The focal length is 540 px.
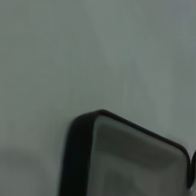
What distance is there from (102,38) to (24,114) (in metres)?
0.056

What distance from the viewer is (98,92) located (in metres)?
0.227

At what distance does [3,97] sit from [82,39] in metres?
0.049

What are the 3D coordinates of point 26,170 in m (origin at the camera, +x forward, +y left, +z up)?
(0.195, 0.026, -0.026)

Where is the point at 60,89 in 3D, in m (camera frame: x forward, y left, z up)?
(0.214, 0.015, 0.003)

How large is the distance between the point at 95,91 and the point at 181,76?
61 millimetres

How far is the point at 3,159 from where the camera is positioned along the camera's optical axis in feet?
0.620

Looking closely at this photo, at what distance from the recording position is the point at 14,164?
0.192 m

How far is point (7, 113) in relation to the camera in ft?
0.636

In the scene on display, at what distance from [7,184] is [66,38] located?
66mm

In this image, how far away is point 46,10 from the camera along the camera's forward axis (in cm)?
21.6

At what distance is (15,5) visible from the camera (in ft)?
0.676

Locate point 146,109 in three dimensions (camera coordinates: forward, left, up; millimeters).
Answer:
(246, -22, -5)

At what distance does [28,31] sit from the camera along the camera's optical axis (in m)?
0.208

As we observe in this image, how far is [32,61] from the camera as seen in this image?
0.679 ft

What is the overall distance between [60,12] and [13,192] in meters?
0.076

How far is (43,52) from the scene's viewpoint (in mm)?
211
